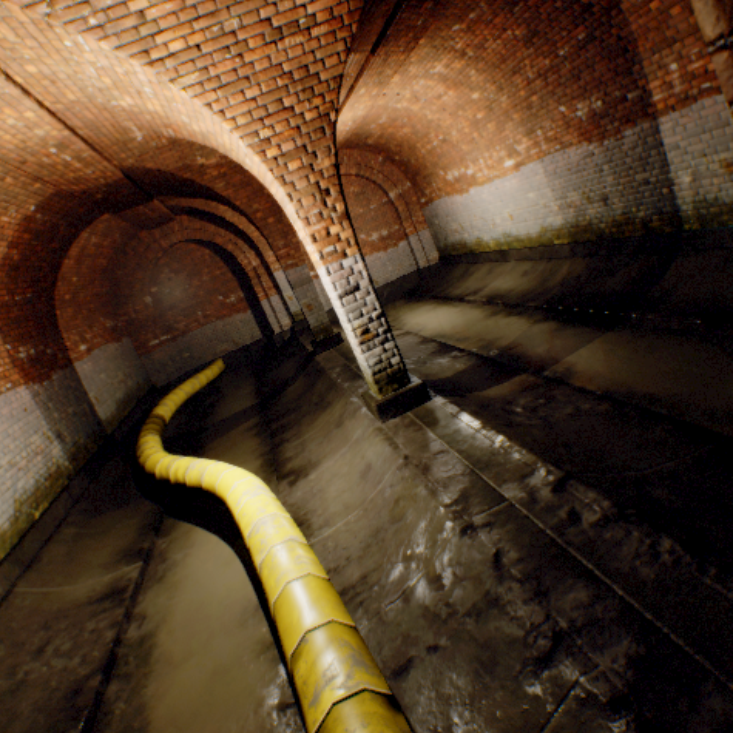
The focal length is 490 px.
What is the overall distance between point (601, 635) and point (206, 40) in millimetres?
4673

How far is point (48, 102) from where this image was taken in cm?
453

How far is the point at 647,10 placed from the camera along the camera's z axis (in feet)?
19.1

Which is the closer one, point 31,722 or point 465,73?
point 31,722

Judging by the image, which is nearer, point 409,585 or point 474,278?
point 409,585

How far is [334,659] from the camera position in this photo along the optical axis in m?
2.41

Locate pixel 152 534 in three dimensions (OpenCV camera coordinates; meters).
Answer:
(-2.65, 2.04, 6.02)

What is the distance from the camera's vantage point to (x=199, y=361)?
1505cm

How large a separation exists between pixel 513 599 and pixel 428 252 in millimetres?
13650

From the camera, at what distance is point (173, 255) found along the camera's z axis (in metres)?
14.3

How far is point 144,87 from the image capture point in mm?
4151

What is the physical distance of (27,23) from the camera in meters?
3.17

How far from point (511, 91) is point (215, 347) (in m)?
10.6

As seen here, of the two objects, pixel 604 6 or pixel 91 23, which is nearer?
pixel 91 23

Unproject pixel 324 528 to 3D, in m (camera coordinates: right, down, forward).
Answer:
(-0.40, 1.47, 4.62)

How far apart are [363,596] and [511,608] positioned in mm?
1254

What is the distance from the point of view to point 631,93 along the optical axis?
22.1ft

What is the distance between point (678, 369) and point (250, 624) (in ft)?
15.3

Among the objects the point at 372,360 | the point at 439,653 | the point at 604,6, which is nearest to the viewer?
the point at 439,653

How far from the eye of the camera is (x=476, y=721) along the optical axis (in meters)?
2.44

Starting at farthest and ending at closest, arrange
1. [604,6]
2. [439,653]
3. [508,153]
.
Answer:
1. [508,153]
2. [604,6]
3. [439,653]

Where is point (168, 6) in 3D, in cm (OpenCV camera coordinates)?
(-147, -267, 342)

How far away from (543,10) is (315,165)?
173 inches
